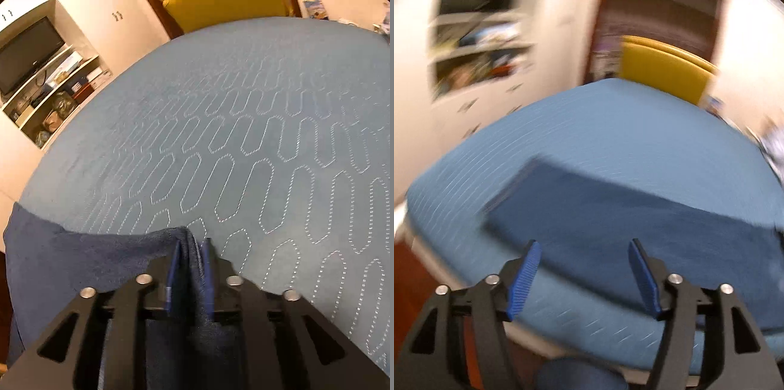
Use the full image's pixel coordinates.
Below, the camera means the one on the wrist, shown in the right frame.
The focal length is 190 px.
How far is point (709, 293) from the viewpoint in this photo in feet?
0.217

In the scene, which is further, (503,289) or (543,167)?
(543,167)

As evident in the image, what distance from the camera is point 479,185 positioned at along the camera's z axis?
12.04 inches

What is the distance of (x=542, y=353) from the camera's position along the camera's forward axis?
148 mm

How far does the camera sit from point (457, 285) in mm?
177

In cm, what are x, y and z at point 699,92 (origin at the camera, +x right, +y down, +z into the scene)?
(95.8, -88.7, 121.1)

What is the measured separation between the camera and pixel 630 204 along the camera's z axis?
325 mm

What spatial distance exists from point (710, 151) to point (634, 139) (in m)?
0.362

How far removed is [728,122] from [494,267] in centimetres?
238.0

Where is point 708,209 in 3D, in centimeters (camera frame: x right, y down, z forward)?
(27.6, 3.2, 36.7)

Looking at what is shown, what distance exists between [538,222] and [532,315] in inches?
5.20

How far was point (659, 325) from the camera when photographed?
0.180 m

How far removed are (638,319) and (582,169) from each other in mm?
294

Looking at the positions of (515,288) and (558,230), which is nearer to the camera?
(515,288)

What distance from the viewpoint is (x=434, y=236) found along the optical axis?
0.694 feet

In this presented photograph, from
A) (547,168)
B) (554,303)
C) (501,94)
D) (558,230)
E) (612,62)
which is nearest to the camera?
(554,303)

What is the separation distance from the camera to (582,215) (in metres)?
0.288
